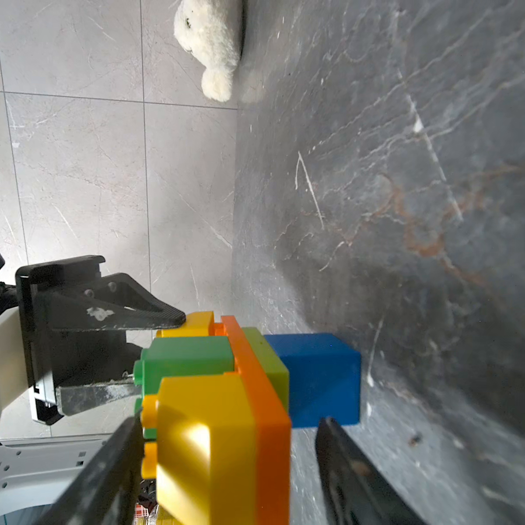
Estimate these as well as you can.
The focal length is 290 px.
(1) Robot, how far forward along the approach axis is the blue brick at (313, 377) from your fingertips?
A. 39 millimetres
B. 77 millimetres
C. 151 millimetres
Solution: A
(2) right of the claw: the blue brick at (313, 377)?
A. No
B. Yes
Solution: B
